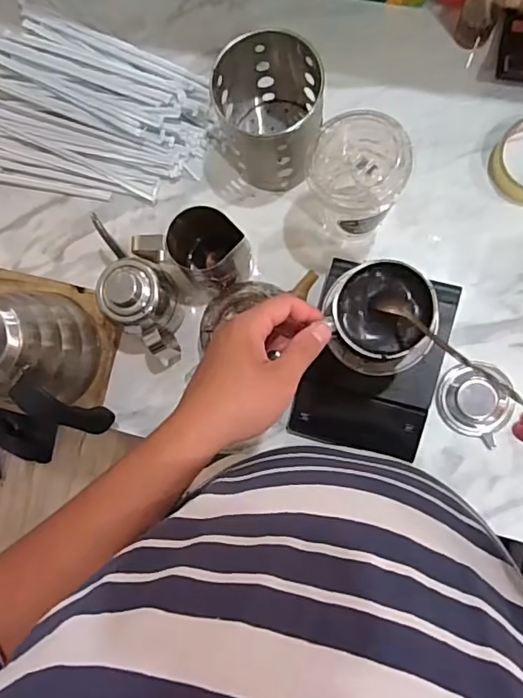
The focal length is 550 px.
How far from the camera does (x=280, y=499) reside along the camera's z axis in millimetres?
329

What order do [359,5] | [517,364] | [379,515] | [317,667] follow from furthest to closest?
[359,5] → [517,364] → [379,515] → [317,667]

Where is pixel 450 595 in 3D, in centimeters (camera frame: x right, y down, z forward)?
(9.2, 12.1, 26.7)

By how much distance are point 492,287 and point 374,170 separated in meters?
0.20

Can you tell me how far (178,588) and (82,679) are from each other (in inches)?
2.36

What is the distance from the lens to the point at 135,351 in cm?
60.8

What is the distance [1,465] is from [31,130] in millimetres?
1107

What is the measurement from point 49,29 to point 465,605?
0.70 metres

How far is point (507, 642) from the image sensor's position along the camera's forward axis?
9.92 inches

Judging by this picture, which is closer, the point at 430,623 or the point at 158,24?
the point at 430,623

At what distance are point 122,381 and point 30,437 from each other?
2.815ft

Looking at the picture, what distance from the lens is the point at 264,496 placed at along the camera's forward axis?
331mm

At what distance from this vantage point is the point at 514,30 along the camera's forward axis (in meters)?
0.58

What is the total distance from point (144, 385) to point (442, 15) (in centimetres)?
51.6

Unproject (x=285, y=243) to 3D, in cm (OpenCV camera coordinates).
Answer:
(2.6, -11.5, 60.2)

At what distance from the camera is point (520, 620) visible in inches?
10.75

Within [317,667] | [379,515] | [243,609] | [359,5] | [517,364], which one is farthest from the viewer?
[359,5]

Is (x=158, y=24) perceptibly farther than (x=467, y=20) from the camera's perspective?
Yes

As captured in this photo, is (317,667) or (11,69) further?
(11,69)

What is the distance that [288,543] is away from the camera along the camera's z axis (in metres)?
0.28

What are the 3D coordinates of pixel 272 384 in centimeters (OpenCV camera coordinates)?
(0.8, 2.5, 38.1)

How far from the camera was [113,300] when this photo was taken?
51.0 centimetres

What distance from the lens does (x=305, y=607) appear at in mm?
240
